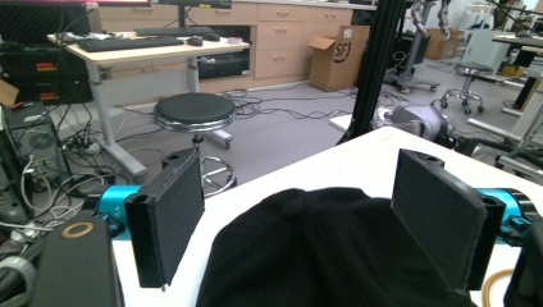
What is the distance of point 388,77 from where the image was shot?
345.2 cm

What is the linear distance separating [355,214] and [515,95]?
4406 millimetres

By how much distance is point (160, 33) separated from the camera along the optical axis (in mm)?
1486

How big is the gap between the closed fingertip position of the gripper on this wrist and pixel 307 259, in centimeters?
12.2

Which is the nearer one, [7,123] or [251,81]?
[7,123]

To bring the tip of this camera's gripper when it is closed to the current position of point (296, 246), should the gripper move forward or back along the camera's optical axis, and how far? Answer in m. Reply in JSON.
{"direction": "forward", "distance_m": 0.103}

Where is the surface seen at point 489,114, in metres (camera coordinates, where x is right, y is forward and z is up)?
(2.170, 2.740, 0.387)

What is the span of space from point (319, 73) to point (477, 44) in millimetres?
2040

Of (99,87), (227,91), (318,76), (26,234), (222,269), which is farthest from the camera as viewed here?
(318,76)

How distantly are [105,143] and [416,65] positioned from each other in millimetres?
4096

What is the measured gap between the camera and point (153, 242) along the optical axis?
70 millimetres

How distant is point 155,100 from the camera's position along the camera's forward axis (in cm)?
228.9

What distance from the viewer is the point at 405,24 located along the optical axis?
3.66 m

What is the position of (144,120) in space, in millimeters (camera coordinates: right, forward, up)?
(-931, 2025, 237)

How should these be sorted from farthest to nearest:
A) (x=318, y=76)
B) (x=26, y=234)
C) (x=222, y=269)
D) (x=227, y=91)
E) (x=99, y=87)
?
(x=318, y=76), (x=227, y=91), (x=99, y=87), (x=26, y=234), (x=222, y=269)

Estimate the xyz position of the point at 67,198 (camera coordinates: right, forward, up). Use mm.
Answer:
(-935, 1263, -209)

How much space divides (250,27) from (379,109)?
1.38m

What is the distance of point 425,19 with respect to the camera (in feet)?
10.52

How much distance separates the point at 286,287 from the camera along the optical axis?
0.685 ft

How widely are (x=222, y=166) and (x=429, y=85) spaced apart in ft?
9.60

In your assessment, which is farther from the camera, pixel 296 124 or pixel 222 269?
pixel 296 124

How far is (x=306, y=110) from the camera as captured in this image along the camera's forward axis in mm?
2435

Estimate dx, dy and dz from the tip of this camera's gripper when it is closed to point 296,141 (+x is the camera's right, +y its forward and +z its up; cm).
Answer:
(16.3, 181.9, 9.1)

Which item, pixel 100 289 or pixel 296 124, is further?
pixel 296 124

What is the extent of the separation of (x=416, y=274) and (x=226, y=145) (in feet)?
5.28

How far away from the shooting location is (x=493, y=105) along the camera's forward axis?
2.99m

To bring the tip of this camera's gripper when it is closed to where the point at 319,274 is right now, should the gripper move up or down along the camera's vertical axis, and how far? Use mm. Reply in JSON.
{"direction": "down", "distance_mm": 80}
